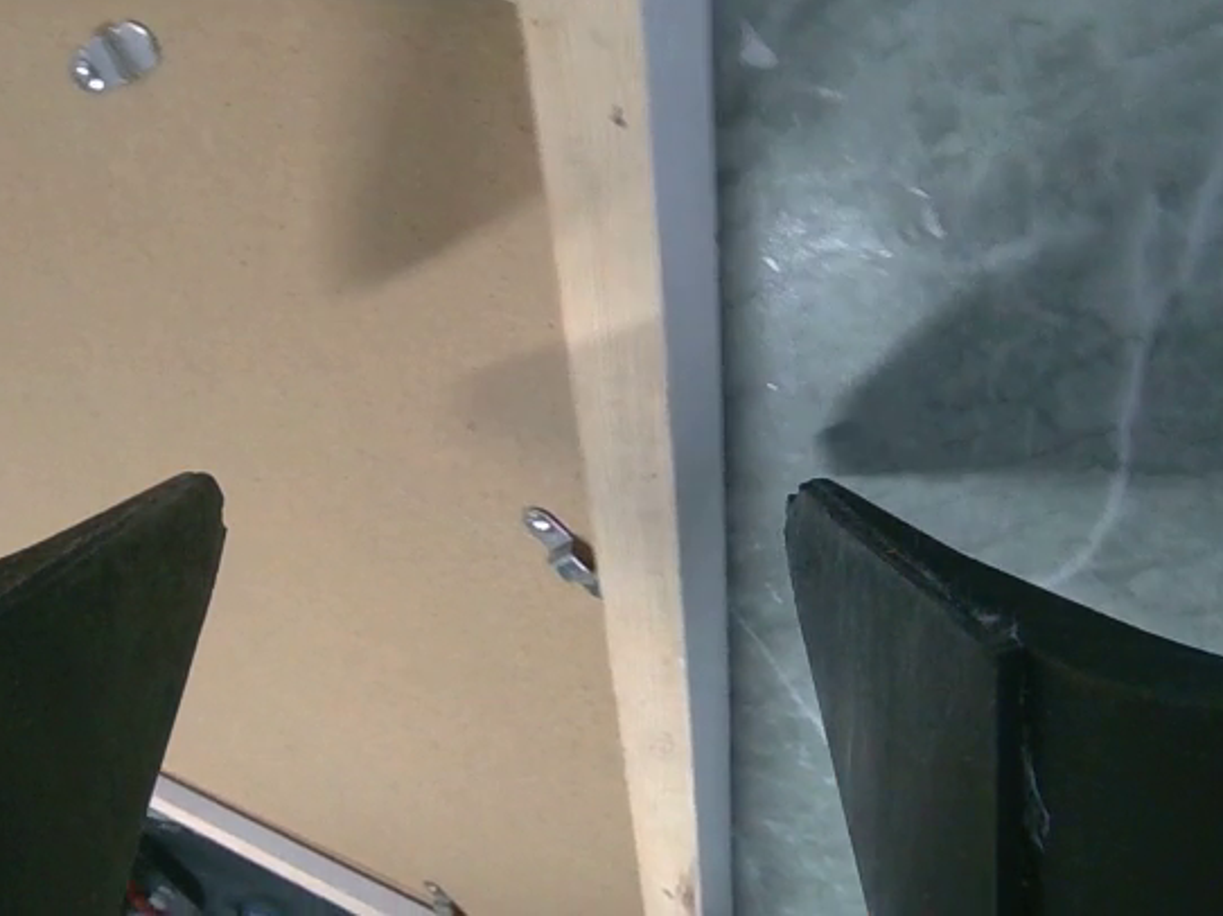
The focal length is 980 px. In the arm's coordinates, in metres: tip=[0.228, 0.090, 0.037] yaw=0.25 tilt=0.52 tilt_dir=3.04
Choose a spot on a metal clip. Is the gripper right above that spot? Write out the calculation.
Metal clip: pixel (553, 533)
Where the gripper would land: (560, 420)
Error right in the picture: about 0.000 m
Error up in the picture: about -0.028 m
Picture right, in the arm's axes = (cos(yaw), sin(yaw)) = (cos(0.25), sin(0.25)) = (0.969, 0.247)
Picture up, in the arm's axes = (-sin(yaw), cos(yaw)) = (-0.247, 0.969)
Move = error right * picture right + error up * picture up = 0.000 * (0.969, 0.247) + (-0.028) * (-0.247, 0.969) = (0.007, -0.027) m
Goal = tip + move = (0.228, 0.090) + (0.007, -0.027) = (0.235, 0.063) m
Length of the move = sqrt(0.007^2 + (-0.027)^2) = 0.028 m
Lined up (within 0.02 m)? 0.028 >= 0.02, so no
